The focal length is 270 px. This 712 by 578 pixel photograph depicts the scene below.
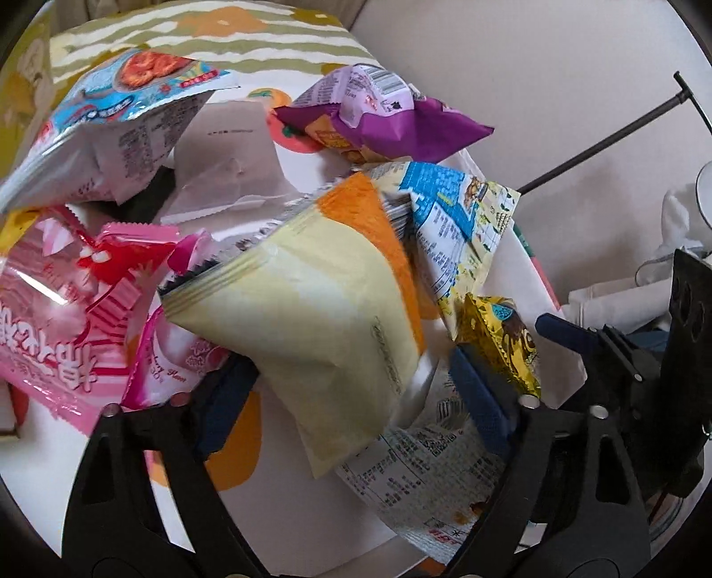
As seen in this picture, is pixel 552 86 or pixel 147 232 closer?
pixel 147 232

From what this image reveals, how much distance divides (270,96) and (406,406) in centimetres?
27.6

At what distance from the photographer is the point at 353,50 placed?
0.609 metres

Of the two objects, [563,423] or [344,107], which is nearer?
[563,423]

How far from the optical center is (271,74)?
0.459 metres

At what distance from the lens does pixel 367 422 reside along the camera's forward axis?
0.334ft

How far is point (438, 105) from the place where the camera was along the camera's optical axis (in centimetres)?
14.0

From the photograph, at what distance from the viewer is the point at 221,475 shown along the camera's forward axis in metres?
0.098

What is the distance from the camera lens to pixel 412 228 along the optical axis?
0.130 metres

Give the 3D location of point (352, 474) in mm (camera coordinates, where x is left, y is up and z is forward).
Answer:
(0, -97, 108)

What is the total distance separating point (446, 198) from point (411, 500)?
0.478 ft

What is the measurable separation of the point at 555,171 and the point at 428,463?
1.555 ft

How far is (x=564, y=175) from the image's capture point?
441mm

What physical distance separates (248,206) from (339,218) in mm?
69

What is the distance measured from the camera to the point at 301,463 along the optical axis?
0.119 m

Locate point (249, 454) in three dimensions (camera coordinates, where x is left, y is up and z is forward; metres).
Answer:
(0.052, -0.090, 0.109)

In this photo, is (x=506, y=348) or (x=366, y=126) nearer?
(x=506, y=348)

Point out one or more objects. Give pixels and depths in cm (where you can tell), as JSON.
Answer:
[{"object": "grey-white packet", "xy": [427, 480], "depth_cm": 8.7}, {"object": "light blue packet", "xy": [120, 125]}, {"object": "black rod", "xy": [616, 136]}]
